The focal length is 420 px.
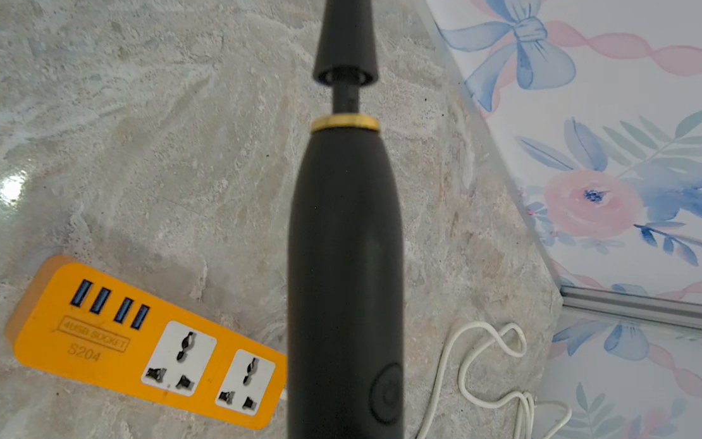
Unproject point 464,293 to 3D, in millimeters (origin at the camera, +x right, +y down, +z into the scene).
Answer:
(138, 85, 517)

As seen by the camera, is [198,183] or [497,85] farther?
[497,85]

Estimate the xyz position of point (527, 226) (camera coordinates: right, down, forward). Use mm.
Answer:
(265, 10, 639)

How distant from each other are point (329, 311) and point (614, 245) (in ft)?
2.256

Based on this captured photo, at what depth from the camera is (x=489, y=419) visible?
1.872 feet

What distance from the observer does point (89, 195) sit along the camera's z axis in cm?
23.4

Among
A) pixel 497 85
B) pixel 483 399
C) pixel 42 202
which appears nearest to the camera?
pixel 42 202

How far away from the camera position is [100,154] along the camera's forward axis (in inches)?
9.36

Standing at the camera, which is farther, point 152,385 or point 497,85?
point 497,85

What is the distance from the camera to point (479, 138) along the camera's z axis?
1.706 feet

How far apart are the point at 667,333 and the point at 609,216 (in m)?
0.239

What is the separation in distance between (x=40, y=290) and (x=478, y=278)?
0.458 m

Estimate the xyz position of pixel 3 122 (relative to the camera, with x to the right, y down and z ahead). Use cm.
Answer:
(-17.1, -4.5, 20.8)

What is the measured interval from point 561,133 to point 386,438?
526 millimetres

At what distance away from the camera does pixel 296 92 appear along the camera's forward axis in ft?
1.083

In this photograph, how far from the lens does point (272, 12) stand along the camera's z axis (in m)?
0.311

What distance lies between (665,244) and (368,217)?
66.7 cm

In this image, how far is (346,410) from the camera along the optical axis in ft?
0.246

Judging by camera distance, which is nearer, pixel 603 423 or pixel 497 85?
pixel 497 85

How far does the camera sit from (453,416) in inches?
20.13

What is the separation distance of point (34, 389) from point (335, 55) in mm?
241

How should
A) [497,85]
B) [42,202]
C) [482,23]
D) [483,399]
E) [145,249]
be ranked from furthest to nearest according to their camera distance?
[483,399]
[497,85]
[482,23]
[145,249]
[42,202]

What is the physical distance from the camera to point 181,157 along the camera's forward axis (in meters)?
0.269
